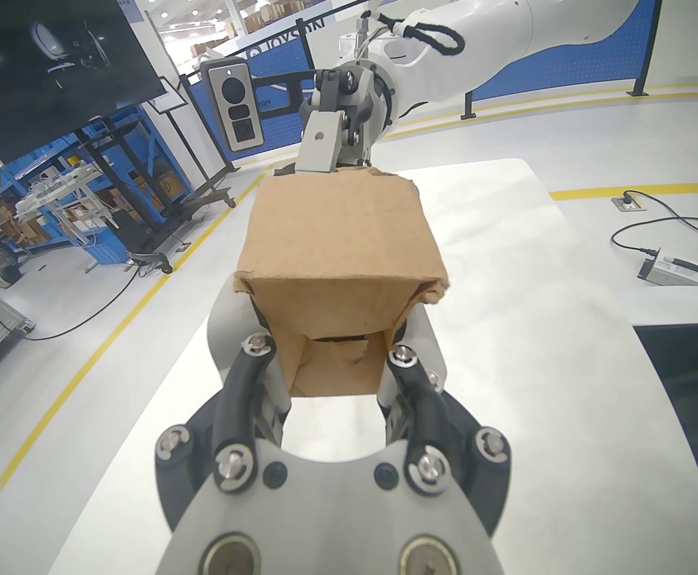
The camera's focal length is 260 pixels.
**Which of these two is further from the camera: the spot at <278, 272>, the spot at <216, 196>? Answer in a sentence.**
The spot at <216, 196>, it's more distant.

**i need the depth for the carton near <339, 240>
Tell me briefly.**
Estimated at 84 mm.

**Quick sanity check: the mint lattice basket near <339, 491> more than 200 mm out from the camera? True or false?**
I can't tell, because I don't see any mint lattice basket.

